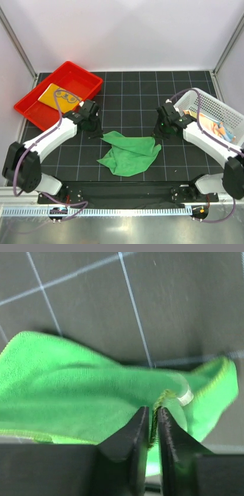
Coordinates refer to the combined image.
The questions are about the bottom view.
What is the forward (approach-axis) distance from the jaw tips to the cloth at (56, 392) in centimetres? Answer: 7.7 cm
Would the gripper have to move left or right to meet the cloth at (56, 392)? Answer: left
